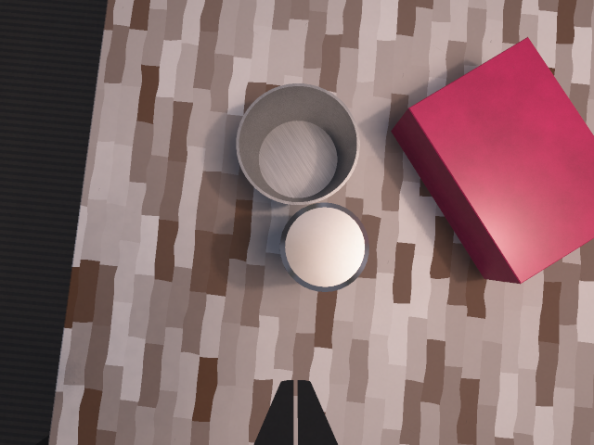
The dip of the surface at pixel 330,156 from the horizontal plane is 0°.
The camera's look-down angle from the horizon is 86°.
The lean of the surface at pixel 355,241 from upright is 90°.
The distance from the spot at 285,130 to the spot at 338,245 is 170 mm.
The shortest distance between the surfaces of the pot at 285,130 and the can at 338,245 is 6 mm.
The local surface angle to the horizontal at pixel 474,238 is 90°.
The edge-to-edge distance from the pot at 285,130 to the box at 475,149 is 47 mm.
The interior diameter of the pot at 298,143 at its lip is 102 mm.
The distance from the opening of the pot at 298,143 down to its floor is 61 mm.
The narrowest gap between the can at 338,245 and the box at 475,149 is 94 mm.
